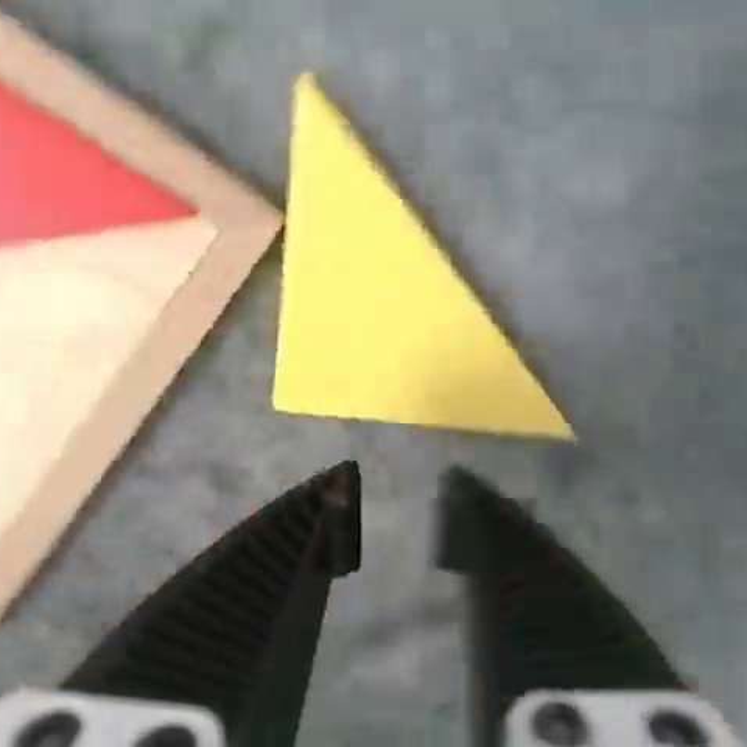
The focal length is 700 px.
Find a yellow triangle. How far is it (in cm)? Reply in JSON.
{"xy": [388, 338], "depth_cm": 15.3}
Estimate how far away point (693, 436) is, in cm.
18.0
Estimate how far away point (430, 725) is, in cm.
19.6
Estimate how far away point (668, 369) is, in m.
0.173
